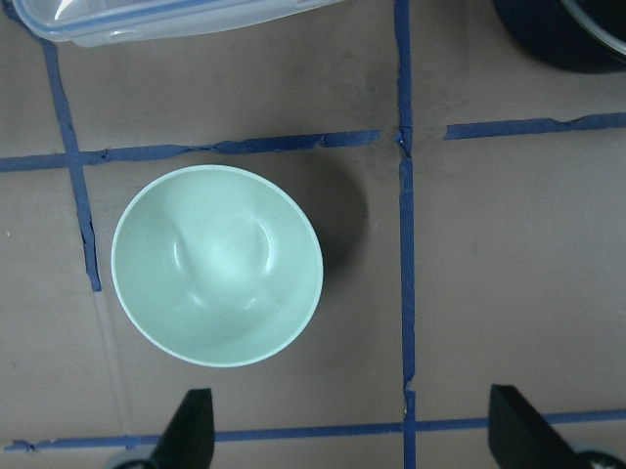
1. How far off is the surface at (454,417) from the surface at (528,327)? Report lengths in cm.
9.7cm
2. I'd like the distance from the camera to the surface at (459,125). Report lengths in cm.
31.3cm
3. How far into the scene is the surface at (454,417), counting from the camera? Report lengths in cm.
37.3cm
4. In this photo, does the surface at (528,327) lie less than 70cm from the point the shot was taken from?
Yes
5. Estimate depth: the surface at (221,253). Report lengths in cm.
33.6cm
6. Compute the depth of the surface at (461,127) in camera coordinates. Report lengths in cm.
31.4cm
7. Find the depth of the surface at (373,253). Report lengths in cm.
33.8cm
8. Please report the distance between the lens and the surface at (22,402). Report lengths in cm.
37.4cm
